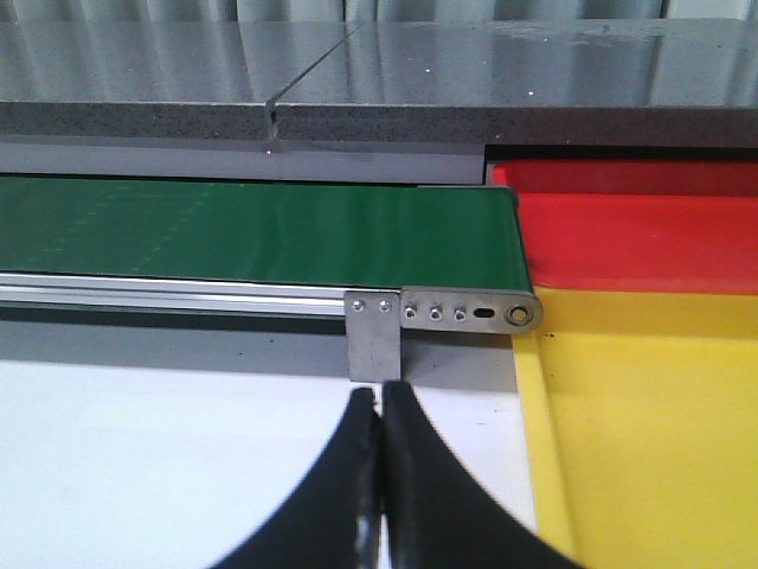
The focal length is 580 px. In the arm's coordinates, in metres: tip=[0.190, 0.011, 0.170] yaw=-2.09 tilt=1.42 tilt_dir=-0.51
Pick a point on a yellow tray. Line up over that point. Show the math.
Yellow tray: at (665, 427)
Spot straight below the gripper: below the image
Error right in the image ≈ 0.147 m
Error up in the image ≈ 0.160 m
Image right, in the arm's axes = (cos(yaw), sin(yaw)) = (cos(-2.09), sin(-2.09)) = (-0.496, -0.868)
Image up, in the arm's axes = (-sin(yaw), cos(yaw)) = (0.868, -0.496)
Move = error right · image right + error up · image up = 0.147 · (-0.496, -0.868) + 0.160 · (0.868, -0.496) = (0.066, -0.207) m
New position = tip + move = (0.190, 0.011) + (0.066, -0.207) = (0.256, -0.196) m
Length of the move = √(0.066² + (-0.207)²) = 0.217 m
Lined up to begin with (within 0.02 m)? 0.217 ≥ 0.02, so no
